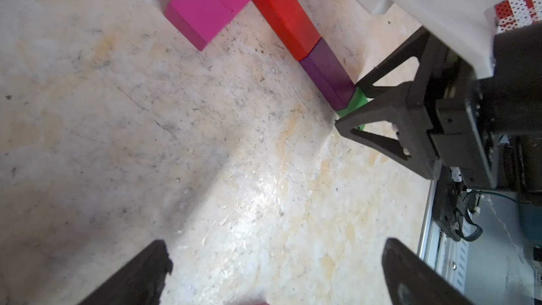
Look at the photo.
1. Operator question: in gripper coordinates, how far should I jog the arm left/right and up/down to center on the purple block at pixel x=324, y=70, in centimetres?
Right 4.7 cm, up 3.8 cm
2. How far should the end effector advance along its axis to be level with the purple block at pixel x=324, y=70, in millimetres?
138 mm
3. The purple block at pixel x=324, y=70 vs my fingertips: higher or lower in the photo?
Higher
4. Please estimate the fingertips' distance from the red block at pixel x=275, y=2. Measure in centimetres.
16.3 cm
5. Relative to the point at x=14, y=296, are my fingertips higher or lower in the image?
Higher
